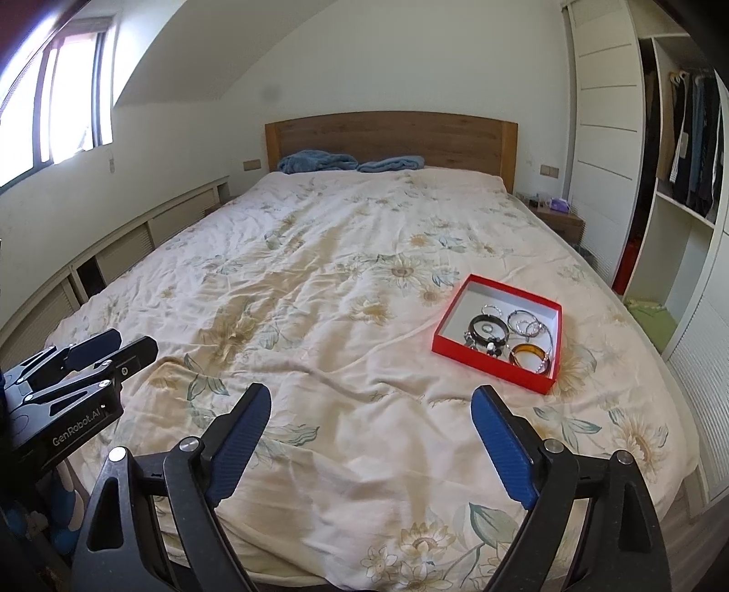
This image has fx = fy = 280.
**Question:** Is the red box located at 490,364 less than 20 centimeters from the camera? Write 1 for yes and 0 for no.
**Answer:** 0

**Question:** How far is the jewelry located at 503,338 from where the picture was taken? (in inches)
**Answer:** 17.8 inches.

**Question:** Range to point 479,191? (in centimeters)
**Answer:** 138.6 centimeters.

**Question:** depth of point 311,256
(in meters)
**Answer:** 0.699 meters.

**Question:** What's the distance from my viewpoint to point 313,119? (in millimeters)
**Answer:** 1693 millimeters.

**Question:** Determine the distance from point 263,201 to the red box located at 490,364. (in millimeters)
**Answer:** 1378 millimeters.

